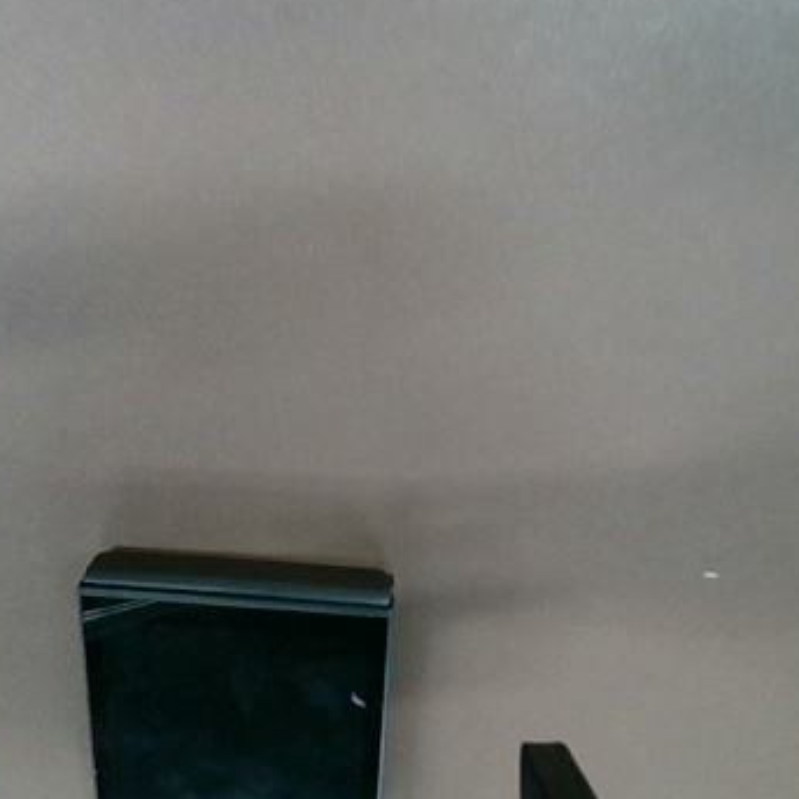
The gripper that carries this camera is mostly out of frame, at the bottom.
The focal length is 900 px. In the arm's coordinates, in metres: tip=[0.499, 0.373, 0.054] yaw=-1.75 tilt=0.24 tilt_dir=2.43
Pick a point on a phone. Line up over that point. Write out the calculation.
Phone: at (234, 669)
Spot straight below the gripper: (286, 647)
Error right in the picture ≈ -0.012 m
Error up in the picture ≈ -0.006 m
Picture right, in the arm's axes = (cos(yaw), sin(yaw)) = (cos(-1.75), sin(-1.75)) = (-0.178, -0.984)
Picture up, in the arm's axes = (-sin(yaw), cos(yaw)) = (0.984, -0.178)
Move = error right · picture right + error up · picture up = -0.012 · (-0.178, -0.984) + (-0.006) · (0.984, -0.178) = (-0.004, 0.013) m
New position = tip + move = (0.499, 0.373) + (-0.004, 0.013) = (0.495, 0.386) m
Distance to move = √((-0.004)² + 0.013²) = 0.014 m
Lined up before moving (within 0.02 m)? 0.014 < 0.02, so yes
